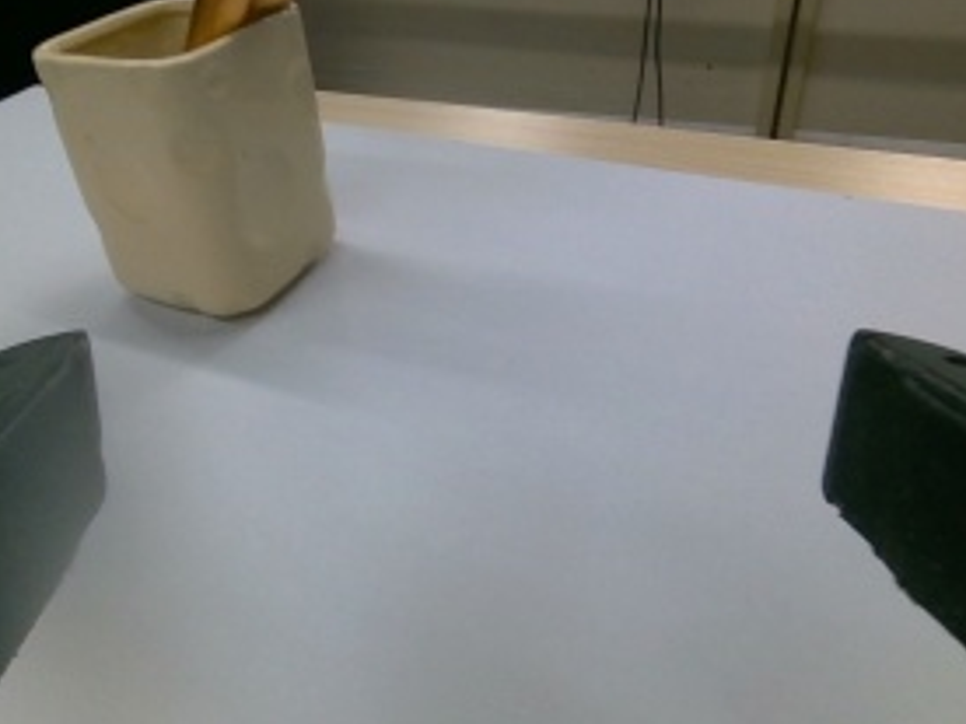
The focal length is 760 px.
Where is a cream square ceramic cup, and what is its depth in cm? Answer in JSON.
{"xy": [190, 134], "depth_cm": 25.9}
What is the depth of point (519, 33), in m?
1.472
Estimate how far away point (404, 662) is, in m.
0.182
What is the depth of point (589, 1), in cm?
137.5
